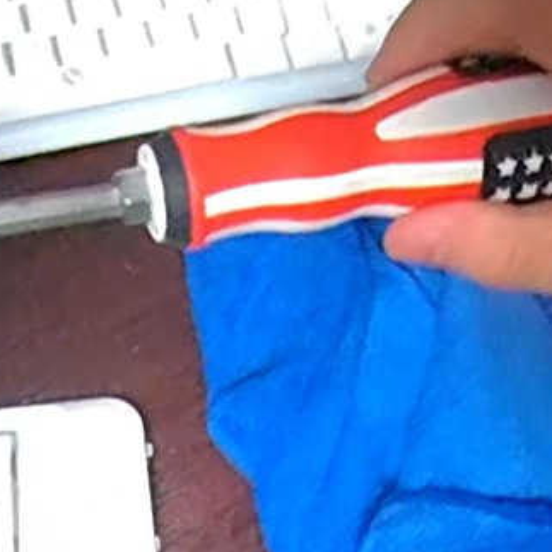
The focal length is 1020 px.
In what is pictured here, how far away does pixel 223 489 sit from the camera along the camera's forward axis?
13.51 inches

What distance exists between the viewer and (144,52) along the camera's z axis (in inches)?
16.15

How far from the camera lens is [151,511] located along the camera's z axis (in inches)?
12.93

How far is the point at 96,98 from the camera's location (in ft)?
1.304

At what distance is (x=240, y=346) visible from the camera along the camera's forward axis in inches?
13.70

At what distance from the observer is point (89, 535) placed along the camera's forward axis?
32.2 cm

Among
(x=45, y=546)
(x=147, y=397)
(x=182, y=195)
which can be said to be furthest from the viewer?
(x=147, y=397)

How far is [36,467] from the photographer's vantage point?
1.087 ft

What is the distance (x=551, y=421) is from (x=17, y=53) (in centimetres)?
24.6

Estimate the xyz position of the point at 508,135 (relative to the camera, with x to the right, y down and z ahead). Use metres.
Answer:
(0.048, -0.029, 0.209)

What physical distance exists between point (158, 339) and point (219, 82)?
0.365ft

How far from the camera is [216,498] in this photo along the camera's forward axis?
34.1 cm

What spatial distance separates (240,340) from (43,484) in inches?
3.15

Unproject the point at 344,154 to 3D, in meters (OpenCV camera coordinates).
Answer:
(0.014, -0.025, 0.205)

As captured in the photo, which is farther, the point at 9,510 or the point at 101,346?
the point at 101,346

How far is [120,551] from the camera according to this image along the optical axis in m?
0.320

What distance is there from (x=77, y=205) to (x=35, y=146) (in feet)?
0.669

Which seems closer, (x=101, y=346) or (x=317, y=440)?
(x=317, y=440)

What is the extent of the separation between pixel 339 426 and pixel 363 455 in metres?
0.012

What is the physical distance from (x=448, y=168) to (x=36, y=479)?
0.187m

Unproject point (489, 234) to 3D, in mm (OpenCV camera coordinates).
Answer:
(44, -8, 210)

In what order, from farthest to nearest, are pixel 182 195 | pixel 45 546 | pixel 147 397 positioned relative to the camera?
pixel 147 397 → pixel 45 546 → pixel 182 195
